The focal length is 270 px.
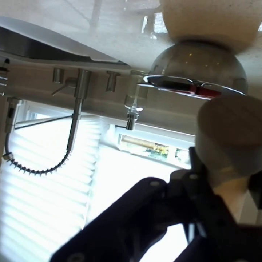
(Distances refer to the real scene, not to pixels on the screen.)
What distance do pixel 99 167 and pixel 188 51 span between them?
83.9cm

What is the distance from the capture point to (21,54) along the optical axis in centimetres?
121.1

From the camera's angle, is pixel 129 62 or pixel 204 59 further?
pixel 129 62

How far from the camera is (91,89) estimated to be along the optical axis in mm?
1146

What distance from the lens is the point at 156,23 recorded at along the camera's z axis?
0.409 metres

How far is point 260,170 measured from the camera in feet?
0.371

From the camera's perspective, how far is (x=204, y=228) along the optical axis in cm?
8.4

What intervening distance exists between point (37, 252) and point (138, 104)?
93.9cm

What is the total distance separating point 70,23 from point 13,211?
1.241 m

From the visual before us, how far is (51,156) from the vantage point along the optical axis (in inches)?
50.31

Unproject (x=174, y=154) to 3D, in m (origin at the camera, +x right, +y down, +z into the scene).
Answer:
(0.160, 0.088, 0.975)

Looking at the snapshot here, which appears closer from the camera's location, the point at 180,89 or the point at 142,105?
the point at 180,89

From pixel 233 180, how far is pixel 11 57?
1281 millimetres

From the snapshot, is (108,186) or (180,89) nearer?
(180,89)

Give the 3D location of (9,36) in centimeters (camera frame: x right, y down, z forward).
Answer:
(-48.0, -38.0, 116.2)

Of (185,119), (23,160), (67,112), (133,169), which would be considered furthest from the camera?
(23,160)

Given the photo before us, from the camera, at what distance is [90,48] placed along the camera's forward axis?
0.812 m

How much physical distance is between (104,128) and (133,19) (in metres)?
0.779

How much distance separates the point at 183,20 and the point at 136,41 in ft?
0.568

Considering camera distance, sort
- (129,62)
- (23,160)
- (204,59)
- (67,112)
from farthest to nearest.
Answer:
(23,160)
(67,112)
(129,62)
(204,59)

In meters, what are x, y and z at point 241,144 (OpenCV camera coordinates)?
(0.046, 0.006, 0.105)

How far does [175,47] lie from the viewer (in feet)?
1.478

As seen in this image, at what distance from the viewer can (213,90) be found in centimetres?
42.6
